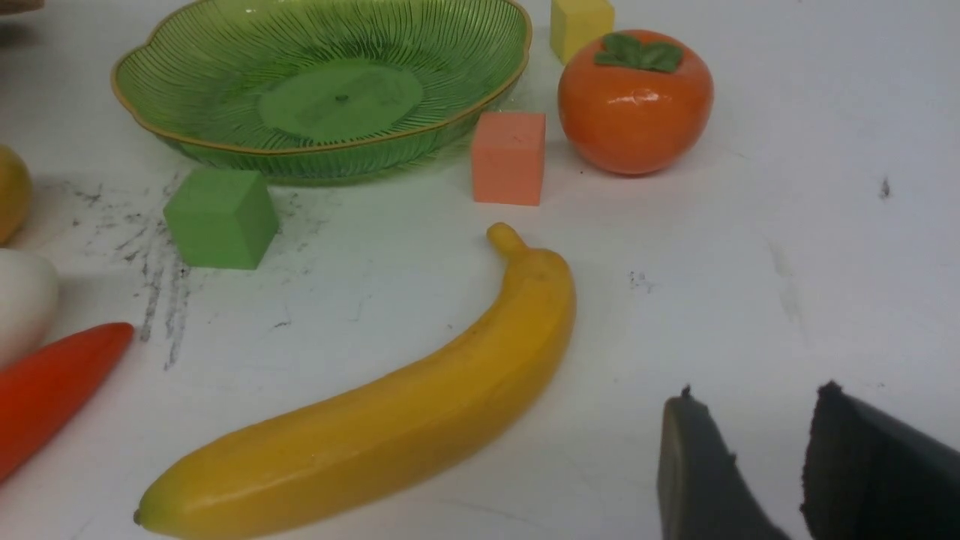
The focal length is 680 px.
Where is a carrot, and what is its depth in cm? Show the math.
Location: (51, 381)
Edges: (20, 360), (75, 412)
Apparent size = sqrt((75 - 20)^2 + (412 - 360)^2) = 76 px
Actual size: about 2.8 cm
Depth = focal length * actual size / apparent size = 680 * 2.8 / 76 = 25.1 cm
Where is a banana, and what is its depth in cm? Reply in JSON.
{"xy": [315, 462], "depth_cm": 21.5}
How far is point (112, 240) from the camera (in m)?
0.350
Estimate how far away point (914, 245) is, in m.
0.319
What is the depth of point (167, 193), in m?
0.378
